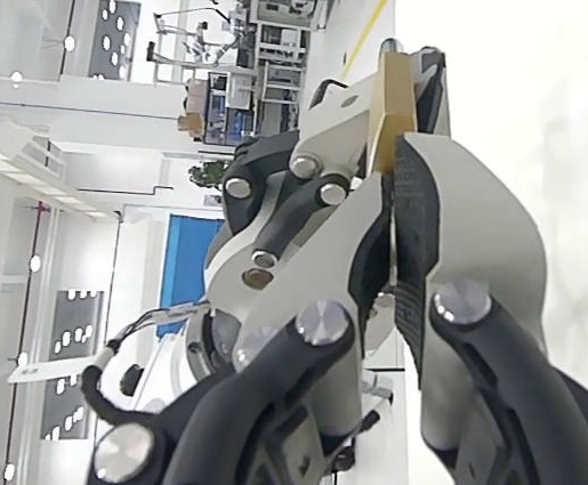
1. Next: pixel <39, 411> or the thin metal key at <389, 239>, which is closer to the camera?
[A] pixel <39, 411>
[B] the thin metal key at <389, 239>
[B] the thin metal key at <389, 239>
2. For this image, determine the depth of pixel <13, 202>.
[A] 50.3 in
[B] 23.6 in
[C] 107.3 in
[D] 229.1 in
[D] 229.1 in
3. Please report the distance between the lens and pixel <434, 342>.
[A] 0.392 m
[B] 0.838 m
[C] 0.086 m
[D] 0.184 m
[C] 0.086 m
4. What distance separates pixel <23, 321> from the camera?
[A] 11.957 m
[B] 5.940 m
[B] 5.940 m
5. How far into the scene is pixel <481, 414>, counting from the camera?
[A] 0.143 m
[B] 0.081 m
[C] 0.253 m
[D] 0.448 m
[B] 0.081 m
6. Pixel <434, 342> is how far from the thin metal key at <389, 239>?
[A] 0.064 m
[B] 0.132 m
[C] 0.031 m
[C] 0.031 m
